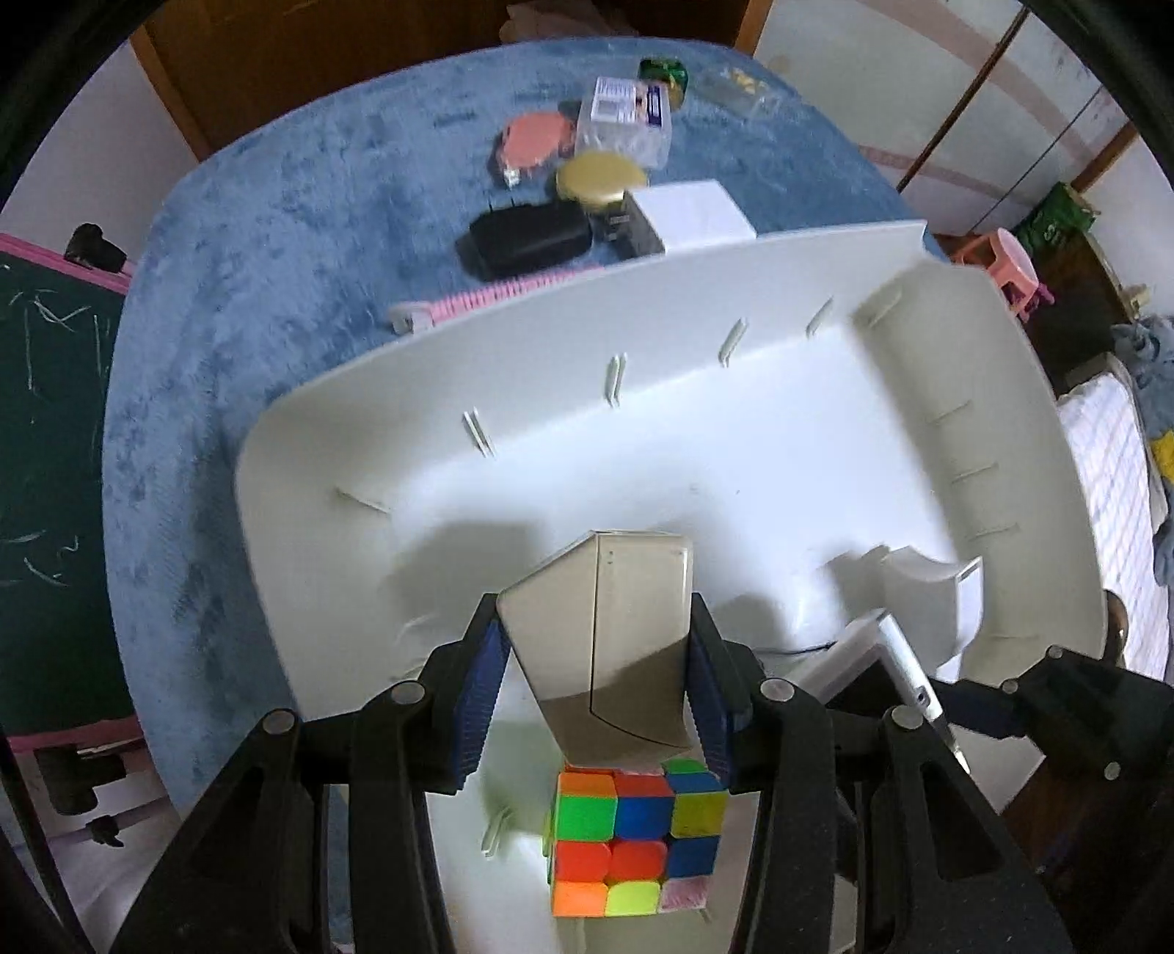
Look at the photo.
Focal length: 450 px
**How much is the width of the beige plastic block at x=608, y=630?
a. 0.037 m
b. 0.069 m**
a

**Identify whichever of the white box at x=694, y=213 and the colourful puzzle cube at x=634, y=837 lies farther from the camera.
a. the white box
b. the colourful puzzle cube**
a

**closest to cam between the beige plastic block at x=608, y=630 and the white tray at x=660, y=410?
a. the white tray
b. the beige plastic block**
b

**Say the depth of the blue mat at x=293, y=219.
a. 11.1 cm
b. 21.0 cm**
b

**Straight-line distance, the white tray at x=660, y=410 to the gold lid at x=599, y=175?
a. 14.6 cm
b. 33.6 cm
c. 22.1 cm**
a

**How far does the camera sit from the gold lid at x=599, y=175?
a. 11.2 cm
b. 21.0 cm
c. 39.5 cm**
b

